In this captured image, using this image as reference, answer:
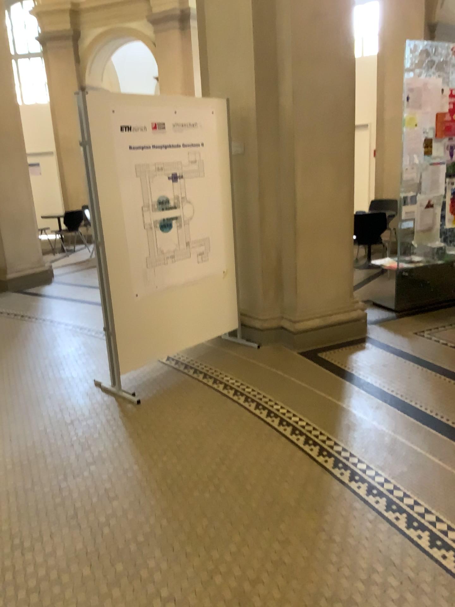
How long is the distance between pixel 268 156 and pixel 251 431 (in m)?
2.13

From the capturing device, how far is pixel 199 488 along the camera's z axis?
2.41 meters

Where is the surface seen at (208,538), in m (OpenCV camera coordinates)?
(-0.08, 0.97, 2.09)

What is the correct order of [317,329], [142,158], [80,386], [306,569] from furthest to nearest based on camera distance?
[317,329]
[80,386]
[142,158]
[306,569]

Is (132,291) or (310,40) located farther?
(310,40)

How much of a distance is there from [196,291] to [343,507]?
2076mm

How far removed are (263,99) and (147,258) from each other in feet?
4.99

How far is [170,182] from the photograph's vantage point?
3527 mm

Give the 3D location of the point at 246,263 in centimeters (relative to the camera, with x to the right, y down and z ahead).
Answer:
(15, -32, 420)

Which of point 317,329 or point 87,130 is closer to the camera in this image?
point 87,130

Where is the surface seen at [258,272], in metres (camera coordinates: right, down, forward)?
(0.24, -0.24, 4.16)

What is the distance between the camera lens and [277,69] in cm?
374

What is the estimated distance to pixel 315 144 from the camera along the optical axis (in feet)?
12.6

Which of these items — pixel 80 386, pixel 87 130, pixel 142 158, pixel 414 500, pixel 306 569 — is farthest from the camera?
pixel 80 386

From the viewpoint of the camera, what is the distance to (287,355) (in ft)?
13.1

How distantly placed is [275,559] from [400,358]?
7.35 feet

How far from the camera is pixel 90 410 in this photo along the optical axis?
327 cm

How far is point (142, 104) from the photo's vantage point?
3.25m

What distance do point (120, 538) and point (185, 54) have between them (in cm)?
426

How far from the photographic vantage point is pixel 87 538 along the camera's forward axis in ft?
6.98

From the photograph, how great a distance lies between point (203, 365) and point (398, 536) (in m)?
2.09

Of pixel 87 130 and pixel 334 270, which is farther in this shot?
pixel 334 270

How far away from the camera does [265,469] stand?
2529mm
